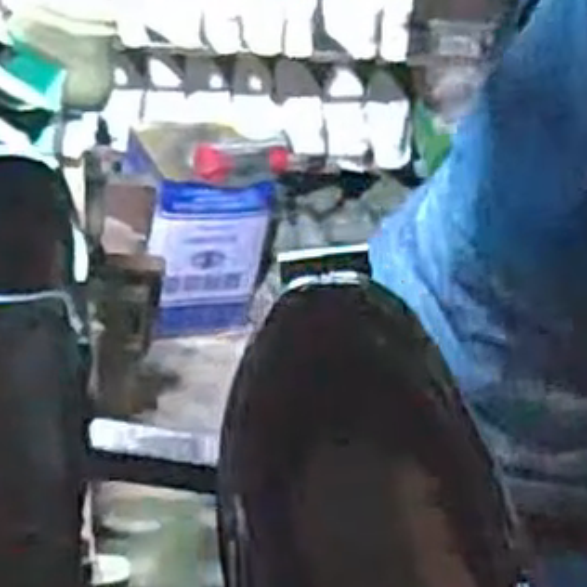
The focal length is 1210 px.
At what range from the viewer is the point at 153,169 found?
7.179 ft

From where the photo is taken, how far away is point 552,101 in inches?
34.04

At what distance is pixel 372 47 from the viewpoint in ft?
7.713

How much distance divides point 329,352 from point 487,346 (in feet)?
2.166

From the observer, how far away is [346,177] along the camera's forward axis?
250.0 centimetres

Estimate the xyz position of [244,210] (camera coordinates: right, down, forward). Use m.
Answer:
(-0.092, -0.155, 2.251)

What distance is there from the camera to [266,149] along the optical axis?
84.93 inches

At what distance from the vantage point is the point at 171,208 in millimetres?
2198

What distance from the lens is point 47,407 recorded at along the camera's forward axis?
0.415m

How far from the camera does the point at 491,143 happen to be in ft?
3.056

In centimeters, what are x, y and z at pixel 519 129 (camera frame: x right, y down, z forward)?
(16.4, -12.1, 89.9)

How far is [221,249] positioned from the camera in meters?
2.263

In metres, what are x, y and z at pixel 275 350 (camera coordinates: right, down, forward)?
(-0.005, 0.015, 0.322)
